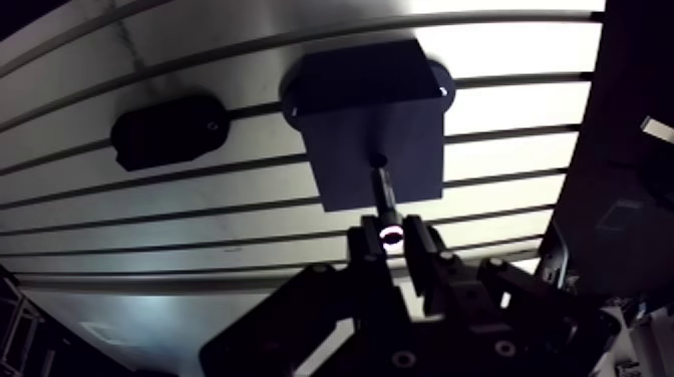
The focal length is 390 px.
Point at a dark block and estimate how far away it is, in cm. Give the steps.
Position in the image: (361, 111)
Edge pixels: (300, 133), (443, 116)
Apparent size = √((443 - 300)² + (133 - 116)²) = 144 px
Physical size ≈ 7.3 cm
Depth = focal length × physical size / apparent size = 390 × 7.3 / 144 = 19.8 cm
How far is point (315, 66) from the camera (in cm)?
22.2
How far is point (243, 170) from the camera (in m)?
0.314
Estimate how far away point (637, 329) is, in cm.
272.5
